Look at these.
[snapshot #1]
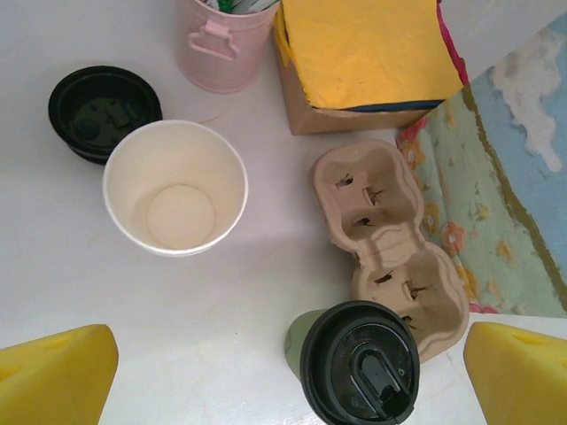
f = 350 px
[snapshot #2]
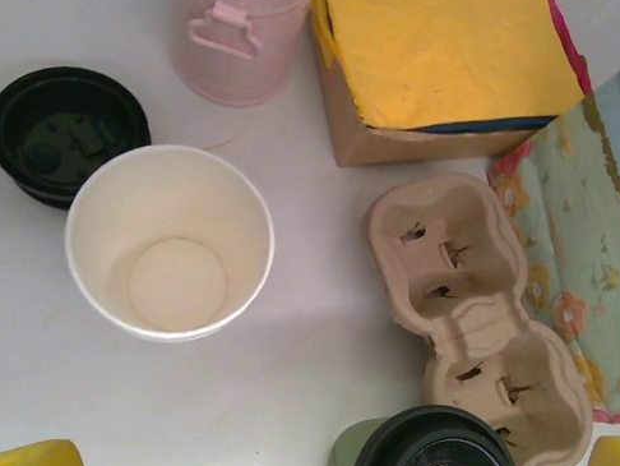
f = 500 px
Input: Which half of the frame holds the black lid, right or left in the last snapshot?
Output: left
